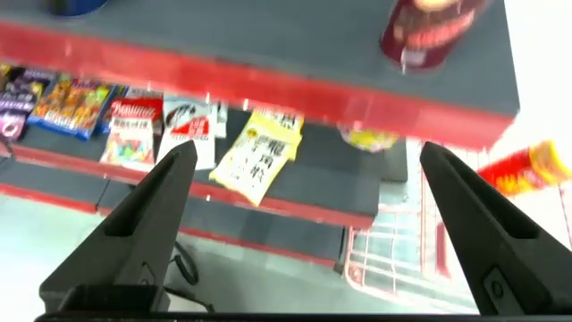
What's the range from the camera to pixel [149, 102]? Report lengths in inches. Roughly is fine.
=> About 27 in from the camera.
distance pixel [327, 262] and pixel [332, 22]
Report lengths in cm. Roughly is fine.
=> Around 88 cm, point to point.
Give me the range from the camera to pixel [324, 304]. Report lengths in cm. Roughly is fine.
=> 105 cm, roughly.
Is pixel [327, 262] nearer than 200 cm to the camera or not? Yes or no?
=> yes
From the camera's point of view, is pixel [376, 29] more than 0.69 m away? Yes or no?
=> no
